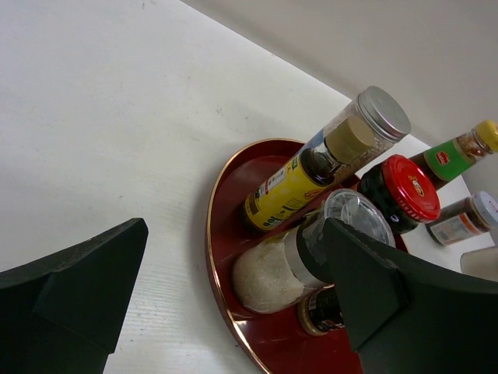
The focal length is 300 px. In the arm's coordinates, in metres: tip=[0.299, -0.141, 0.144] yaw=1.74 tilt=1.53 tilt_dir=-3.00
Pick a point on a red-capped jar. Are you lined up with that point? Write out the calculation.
Red-capped jar: at (394, 185)
Spot straight below the gripper: (151, 296)
Error right in the image ≈ 0.144 m
Error up in the image ≈ 0.075 m
Image right, in the arm's axes = (cos(yaw), sin(yaw)) = (cos(1.74), sin(1.74)) = (-0.168, 0.986)
Image up, in the arm's axes = (-sin(yaw), cos(yaw)) = (-0.986, -0.168)
Move = error right · image right + error up · image up = 0.144 · (-0.168, 0.986) + 0.075 · (-0.986, -0.168) = (-0.098, 0.129) m
Goal = tip + move = (0.299, -0.141) + (-0.098, 0.129) = (0.201, -0.012) m
Distance to move = √((-0.098)² + 0.129²) = 0.162 m
Lined up (within 0.02 m)? 0.162 ≥ 0.02, so no
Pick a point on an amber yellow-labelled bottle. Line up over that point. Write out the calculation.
Amber yellow-labelled bottle: at (319, 167)
Spot straight below the gripper: (151, 296)
Error right in the image ≈ 0.082 m
Error up in the image ≈ 0.080 m
Image right, in the arm's axes = (cos(yaw), sin(yaw)) = (cos(1.74), sin(1.74)) = (-0.168, 0.986)
Image up, in the arm's axes = (-sin(yaw), cos(yaw)) = (-0.986, -0.168)
Move = error right · image right + error up · image up = 0.082 · (-0.168, 0.986) + 0.080 · (-0.986, -0.168) = (-0.093, 0.067) m
Goal = tip + move = (0.299, -0.141) + (-0.093, 0.067) = (0.206, -0.074) m
Distance to move = √((-0.093)² + 0.067²) = 0.115 m
Lined up before moving (within 0.02 m)? 0.115 ≥ 0.02, so no
